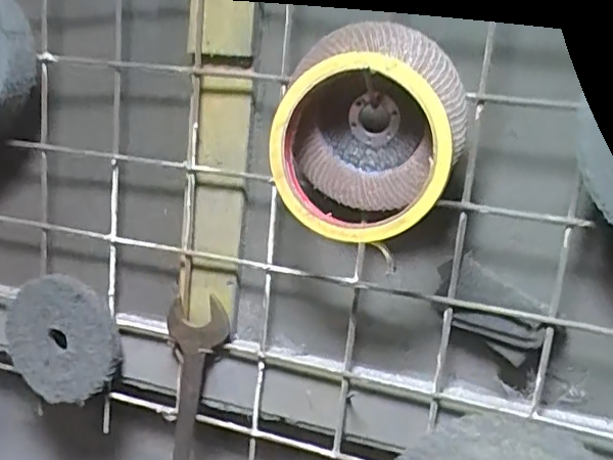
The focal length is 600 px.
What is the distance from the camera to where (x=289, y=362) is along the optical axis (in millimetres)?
367

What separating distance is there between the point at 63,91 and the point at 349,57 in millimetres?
219

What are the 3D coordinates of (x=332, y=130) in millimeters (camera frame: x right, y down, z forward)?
(14, -53, 322)

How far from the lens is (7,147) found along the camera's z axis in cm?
39.9

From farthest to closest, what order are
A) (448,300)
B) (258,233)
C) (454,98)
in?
(258,233) → (448,300) → (454,98)

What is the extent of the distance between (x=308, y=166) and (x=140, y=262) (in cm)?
14.1

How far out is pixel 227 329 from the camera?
0.369 metres

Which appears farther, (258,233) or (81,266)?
(81,266)

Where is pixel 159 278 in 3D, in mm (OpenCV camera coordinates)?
(-97, 32, 397)

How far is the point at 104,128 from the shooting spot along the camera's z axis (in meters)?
0.447

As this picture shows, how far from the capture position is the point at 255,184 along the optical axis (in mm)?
364

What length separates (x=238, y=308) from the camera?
0.381m

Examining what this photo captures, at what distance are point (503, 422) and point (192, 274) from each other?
0.656ft

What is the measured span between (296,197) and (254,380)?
0.138 meters

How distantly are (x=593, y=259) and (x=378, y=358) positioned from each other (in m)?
0.134

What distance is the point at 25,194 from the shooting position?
411 millimetres

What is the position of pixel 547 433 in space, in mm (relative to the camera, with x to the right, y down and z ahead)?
(127, 107, 316)

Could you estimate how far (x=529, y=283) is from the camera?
0.328 meters

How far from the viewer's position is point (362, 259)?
34.3 centimetres

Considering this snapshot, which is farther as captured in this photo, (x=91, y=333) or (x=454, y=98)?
(x=91, y=333)

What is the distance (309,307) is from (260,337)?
38mm

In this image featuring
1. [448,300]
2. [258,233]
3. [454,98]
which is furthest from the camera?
[258,233]

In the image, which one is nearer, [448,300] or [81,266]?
[448,300]
